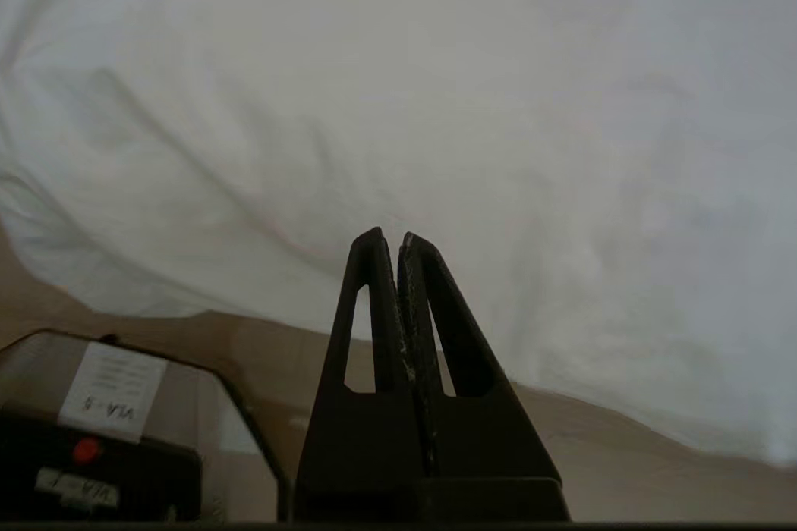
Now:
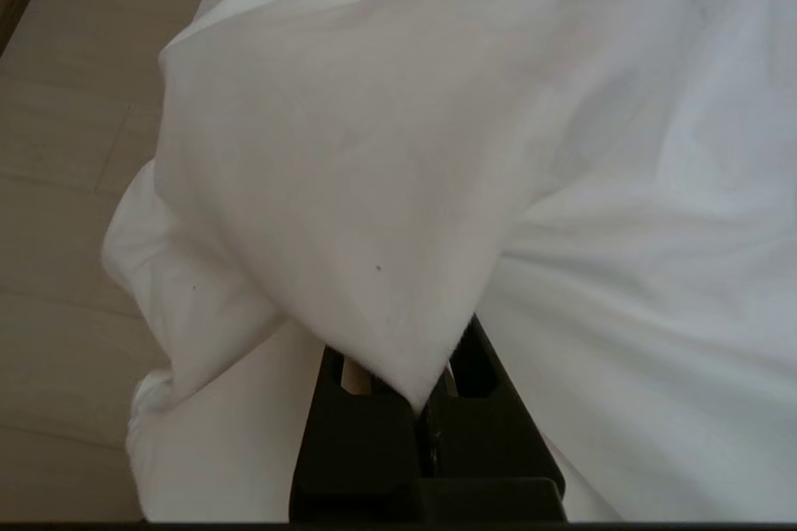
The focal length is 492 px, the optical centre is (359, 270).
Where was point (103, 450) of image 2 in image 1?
[41, 318]
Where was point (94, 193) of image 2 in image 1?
hidden
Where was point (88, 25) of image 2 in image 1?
out of view
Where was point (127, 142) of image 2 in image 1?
hidden
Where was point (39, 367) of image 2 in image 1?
out of view
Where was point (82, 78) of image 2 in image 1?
hidden
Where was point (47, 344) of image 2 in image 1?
[0, 233]
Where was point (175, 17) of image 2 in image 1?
out of view
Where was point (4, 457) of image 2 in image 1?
out of view
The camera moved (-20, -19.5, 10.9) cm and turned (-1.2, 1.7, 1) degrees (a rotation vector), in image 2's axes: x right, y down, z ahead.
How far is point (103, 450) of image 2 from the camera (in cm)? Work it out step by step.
In image 1: (41, 318)
Lens distortion: small
Without the rotation = (41, 318) rotated by (1.2, -1.7, -1) degrees = (21, 314)
Shift in y = 314 - 450 = -136 px
Pixels from centre = 314 - 270 = 44 px
Depth = (focal length · move down - pixels from centre · move ahead) / shift = (492 · (-19.5) - 44 · 10.9) / (-136) = (-9594 - 479.6) / (-136) = -10073.6 / (-136) = 74.1 cm
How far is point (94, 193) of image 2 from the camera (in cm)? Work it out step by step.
In image 1: hidden, so can't triangulate
Depth ≈ 86.2 cm
